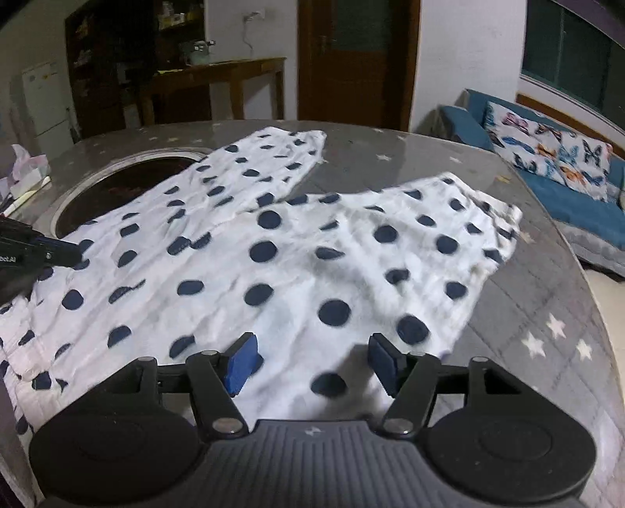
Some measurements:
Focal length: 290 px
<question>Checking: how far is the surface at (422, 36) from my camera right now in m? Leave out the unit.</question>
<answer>1.40</answer>
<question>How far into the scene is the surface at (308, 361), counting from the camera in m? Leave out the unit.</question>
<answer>0.16</answer>
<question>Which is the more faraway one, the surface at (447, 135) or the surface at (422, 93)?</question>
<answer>surface at (422, 93)</answer>
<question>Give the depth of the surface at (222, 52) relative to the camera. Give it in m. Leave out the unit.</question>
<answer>1.83</answer>
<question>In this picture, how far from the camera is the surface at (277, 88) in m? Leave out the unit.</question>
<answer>1.97</answer>
